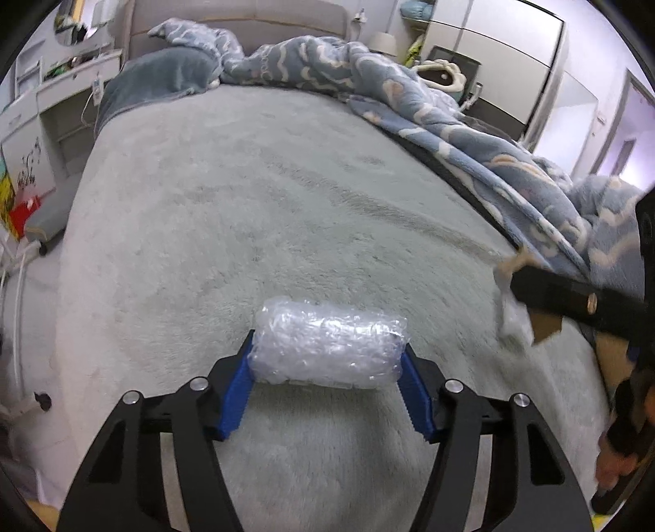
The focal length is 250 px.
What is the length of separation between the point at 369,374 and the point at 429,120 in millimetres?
448

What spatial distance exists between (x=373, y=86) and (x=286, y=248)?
52.2 centimetres

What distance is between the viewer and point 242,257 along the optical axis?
162mm

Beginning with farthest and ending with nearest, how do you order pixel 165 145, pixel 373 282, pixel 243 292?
pixel 165 145 > pixel 373 282 > pixel 243 292

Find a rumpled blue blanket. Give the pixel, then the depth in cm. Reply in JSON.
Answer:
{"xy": [450, 123], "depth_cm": 34.6}

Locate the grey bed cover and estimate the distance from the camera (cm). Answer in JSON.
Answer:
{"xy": [266, 213], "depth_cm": 19.6}

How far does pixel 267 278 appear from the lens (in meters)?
0.154

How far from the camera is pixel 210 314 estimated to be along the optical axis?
130mm

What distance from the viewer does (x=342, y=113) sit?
1.595 feet

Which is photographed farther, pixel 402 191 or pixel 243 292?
pixel 402 191

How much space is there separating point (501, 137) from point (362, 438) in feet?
2.413

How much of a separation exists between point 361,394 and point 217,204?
0.178 meters

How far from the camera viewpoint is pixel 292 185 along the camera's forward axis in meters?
0.230

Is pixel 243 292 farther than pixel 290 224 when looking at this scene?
No

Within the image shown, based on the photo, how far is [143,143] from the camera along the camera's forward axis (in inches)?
10.34

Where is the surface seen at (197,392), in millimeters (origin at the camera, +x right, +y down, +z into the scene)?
(-36, 35, 59)

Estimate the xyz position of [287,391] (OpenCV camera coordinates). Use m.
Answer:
(-0.019, 0.059, 0.112)

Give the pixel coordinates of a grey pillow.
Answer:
[164,78]

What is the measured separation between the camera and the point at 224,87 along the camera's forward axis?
58.4 cm

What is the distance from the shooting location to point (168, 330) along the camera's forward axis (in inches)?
4.67
